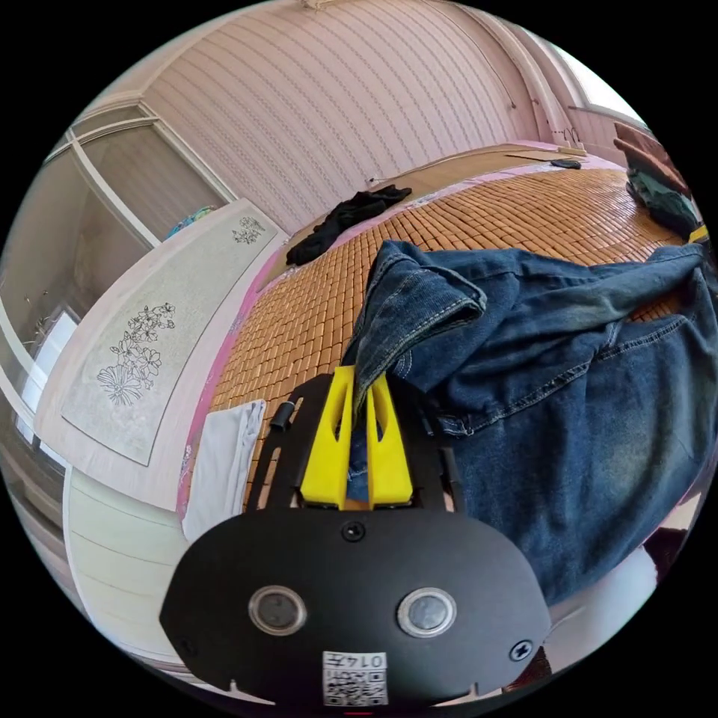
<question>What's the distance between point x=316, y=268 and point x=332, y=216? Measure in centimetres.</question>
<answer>The distance is about 45.7cm.</answer>
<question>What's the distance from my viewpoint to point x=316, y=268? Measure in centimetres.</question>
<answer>Close to 90.2cm.</answer>
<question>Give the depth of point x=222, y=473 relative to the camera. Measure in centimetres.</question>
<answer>Roughly 39.8cm.</answer>
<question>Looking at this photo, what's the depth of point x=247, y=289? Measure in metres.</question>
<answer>1.288m from the camera.</answer>
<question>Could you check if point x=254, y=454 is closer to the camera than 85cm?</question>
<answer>Yep.</answer>
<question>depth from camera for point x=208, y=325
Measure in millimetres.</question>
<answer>The camera is 954mm from point x=208, y=325.</answer>
